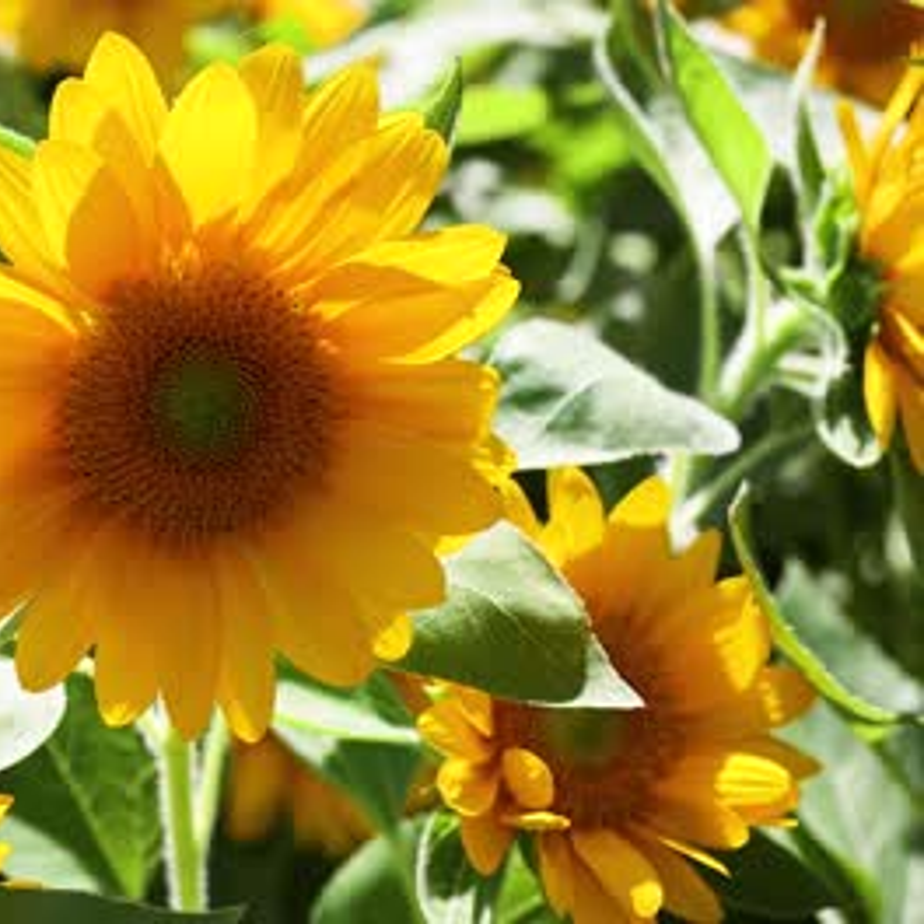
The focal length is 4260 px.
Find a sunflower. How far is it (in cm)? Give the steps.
Pixel: (201, 386)
Opposite edges: (117, 722), (285, 50)
Size in pixels = sqrt((285 - 117)^2 + (722 - 50)^2) = 693 px
Actual size ≈ 14.7 cm
Depth = focal length * actual size / size in pixels = 4260 * 14.7 / 693 = 90.4 cm
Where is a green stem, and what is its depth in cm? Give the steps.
Pixel: (180, 824)
Opposite edges: (169, 722), (190, 908)
Size in pixels = sqrt((190 - 169)^2 + (908 - 722)^2) = 187 px
Actual size ≈ 4.3 cm
Depth = focal length * actual size / size in pixels = 4260 * 4.3 / 187 = 98.0 cm
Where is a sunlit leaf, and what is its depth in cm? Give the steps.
Pixel: (516, 631)
Opposite edges: (449, 589), (638, 705)
Size in pixels = sqrt((638 - 449)^2 + (705 - 589)^2) = 222 px
Actual size ≈ 4.7 cm
Depth = focal length * actual size / size in pixels = 4260 * 4.7 / 222 = 90.2 cm
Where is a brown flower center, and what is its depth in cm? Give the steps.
Pixel: (201, 404)
Opposite edges: (110, 512), (288, 299)
Size in pixels = sqrt((288 - 110)^2 + (512 - 299)^2) = 278 px
Actual size ≈ 6.1 cm
Depth = focal length * actual size / size in pixels = 4260 * 6.1 / 278 = 93.5 cm
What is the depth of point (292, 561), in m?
0.921
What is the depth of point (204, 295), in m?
0.918
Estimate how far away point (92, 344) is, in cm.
91.4
